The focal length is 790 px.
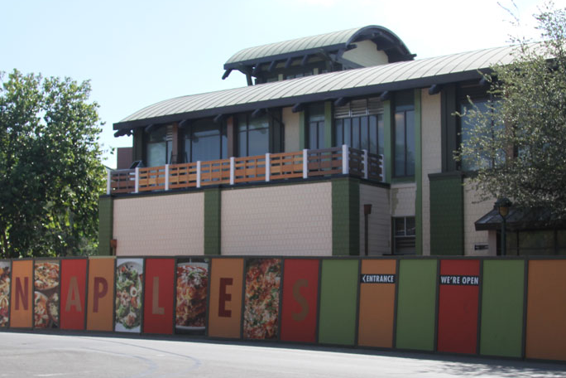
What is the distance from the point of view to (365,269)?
21783 millimetres

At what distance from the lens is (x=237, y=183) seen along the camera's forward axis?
1291 inches

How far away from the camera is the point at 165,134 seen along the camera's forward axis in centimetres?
3844

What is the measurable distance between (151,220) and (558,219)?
18481mm

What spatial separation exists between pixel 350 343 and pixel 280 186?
1082 centimetres

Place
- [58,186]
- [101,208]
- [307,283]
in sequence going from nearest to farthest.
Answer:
[307,283] → [101,208] → [58,186]

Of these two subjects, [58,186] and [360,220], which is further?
[58,186]

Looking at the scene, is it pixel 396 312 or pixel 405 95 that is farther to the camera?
pixel 405 95

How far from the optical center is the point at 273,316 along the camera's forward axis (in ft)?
77.2

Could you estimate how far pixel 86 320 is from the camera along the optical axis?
28294 mm

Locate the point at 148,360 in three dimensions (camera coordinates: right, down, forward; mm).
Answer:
(-2903, 3689, 16890)

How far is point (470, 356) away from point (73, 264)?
52.2ft

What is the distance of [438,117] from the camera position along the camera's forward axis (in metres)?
30.3

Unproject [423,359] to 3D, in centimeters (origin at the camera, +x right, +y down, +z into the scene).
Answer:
(329, 399, 1828)

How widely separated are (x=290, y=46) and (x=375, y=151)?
16.1 metres

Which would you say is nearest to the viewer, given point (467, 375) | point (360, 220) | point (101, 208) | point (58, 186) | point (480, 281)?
point (467, 375)

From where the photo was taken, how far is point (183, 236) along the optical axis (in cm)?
3418

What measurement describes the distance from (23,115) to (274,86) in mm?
14909

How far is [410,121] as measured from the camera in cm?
3135

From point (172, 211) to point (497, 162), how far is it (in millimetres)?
15358

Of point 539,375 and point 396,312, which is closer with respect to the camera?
point 539,375

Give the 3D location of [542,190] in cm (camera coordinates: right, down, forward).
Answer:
(745, 4, 2251)

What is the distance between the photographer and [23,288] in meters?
30.8
